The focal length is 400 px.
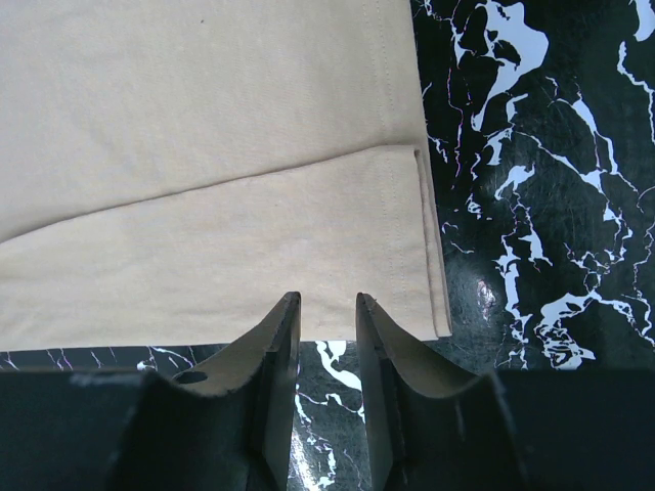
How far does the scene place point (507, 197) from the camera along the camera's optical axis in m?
0.207

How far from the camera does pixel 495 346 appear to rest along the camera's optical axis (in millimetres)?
237

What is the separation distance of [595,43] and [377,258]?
0.473ft

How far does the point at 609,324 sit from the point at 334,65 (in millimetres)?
202

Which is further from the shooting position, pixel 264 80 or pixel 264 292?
pixel 264 292

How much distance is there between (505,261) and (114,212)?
10.12 inches

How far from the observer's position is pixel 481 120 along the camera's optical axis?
19.8 cm

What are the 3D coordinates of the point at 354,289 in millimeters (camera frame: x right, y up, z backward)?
(14, -24, -246)

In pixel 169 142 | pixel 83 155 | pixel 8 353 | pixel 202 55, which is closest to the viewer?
pixel 202 55

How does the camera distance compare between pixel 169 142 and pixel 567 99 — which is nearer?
pixel 567 99

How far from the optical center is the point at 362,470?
0.301 m

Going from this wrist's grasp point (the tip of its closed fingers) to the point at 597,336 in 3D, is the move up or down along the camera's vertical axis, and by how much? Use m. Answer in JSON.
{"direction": "down", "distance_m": 0.028}

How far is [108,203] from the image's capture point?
0.281 metres

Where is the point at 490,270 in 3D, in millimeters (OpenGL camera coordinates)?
(89, -11, -223)

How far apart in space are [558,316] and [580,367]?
3.5 cm

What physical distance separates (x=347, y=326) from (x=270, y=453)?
18.0cm

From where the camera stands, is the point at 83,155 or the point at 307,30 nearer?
the point at 307,30

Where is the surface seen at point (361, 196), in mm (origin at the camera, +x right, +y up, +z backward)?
(17, 30, -225)

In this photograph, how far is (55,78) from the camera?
259 mm

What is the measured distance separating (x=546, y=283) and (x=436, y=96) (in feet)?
0.381

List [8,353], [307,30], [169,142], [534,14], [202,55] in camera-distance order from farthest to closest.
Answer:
[8,353]
[169,142]
[202,55]
[307,30]
[534,14]

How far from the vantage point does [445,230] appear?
0.222m

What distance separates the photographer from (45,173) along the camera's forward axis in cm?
28.8

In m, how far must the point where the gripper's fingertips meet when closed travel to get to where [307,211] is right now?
0.100

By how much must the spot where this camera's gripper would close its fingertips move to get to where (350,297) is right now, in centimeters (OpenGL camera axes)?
(1.3, -1.0, -9.9)

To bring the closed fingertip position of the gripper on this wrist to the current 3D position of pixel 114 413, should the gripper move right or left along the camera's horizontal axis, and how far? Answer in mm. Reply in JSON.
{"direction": "left", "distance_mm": 16}

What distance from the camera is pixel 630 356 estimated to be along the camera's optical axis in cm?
21.7
